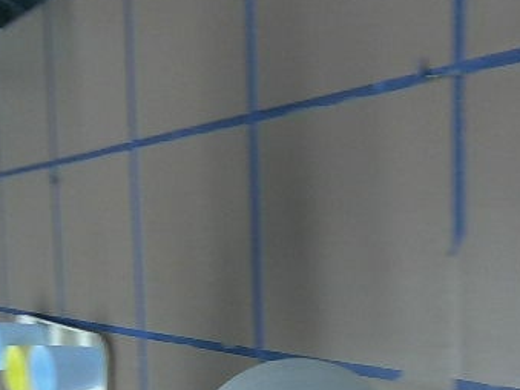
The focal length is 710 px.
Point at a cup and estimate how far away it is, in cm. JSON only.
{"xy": [63, 369], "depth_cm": 95.9}
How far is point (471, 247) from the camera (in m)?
0.561
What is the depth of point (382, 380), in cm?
64.8
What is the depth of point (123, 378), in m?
1.019
